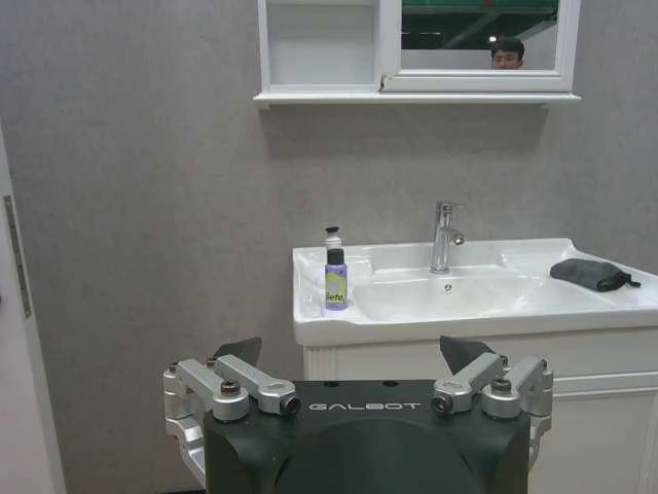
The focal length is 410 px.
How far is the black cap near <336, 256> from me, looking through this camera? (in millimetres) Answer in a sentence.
The black cap near <336, 256> is at a depth of 785 millimetres.
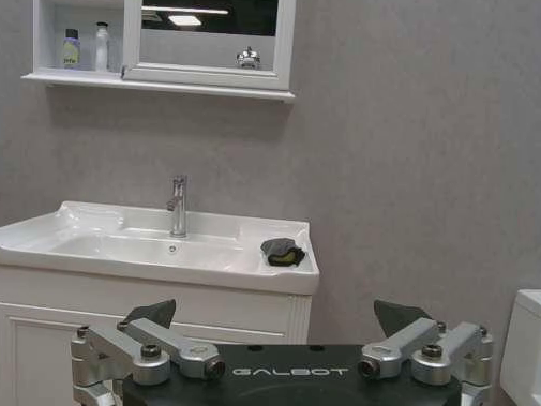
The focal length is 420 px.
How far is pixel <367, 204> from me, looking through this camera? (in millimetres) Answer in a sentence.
Pixel <367, 204> is at a depth of 1301 millimetres.
